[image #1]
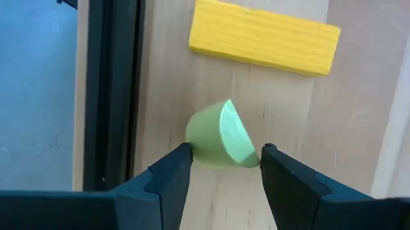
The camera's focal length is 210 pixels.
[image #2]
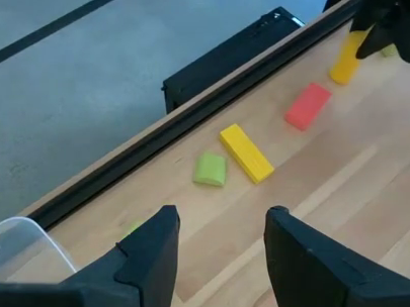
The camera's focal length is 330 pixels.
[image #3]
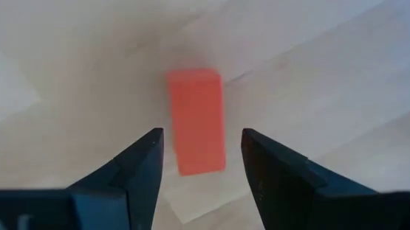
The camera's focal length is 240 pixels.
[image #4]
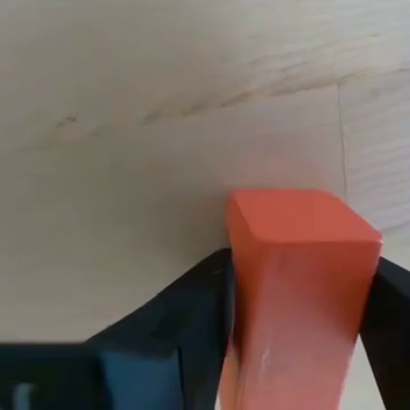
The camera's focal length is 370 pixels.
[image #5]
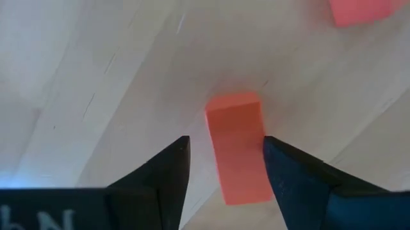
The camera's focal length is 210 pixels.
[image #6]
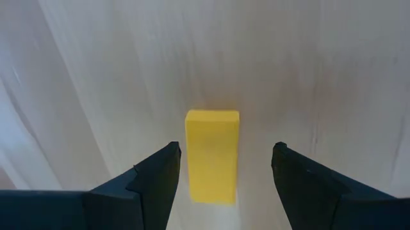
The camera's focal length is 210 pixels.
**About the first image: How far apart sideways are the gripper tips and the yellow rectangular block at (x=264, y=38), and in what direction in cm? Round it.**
Right by 2 cm.

